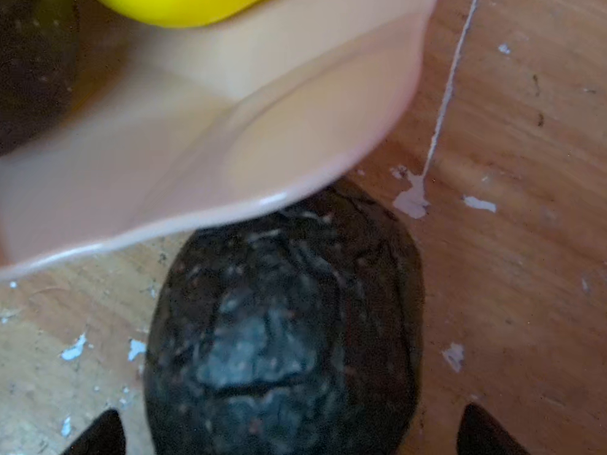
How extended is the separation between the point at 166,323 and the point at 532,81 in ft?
0.446

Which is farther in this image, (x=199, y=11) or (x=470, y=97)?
(x=470, y=97)

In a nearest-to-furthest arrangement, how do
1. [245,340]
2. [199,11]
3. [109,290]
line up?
[245,340] → [199,11] → [109,290]

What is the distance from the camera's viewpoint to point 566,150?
0.135m

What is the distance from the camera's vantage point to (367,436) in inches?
2.72

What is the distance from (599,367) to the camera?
0.408 ft

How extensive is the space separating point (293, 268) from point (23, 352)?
0.099 meters

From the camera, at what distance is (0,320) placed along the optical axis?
0.123 m

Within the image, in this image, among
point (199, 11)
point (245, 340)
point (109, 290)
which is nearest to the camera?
point (245, 340)

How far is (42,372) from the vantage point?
12.1cm

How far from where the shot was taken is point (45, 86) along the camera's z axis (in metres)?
0.091

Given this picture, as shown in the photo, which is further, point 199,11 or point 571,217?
point 571,217

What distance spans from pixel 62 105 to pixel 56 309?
0.059 meters

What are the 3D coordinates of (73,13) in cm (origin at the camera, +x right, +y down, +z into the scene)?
(-5.7, -4.9, 9.7)

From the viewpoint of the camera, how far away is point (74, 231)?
75 millimetres

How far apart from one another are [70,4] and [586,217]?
0.157 m

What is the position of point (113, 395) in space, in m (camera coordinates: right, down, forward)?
(-0.054, 0.044, 0.120)

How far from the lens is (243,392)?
6.8 cm

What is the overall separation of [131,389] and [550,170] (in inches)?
5.64

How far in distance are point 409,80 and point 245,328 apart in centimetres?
4.5

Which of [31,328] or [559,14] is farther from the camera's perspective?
[559,14]

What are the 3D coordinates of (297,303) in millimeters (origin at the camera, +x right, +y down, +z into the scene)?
(-1, 11, 69)

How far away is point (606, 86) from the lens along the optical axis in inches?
5.49
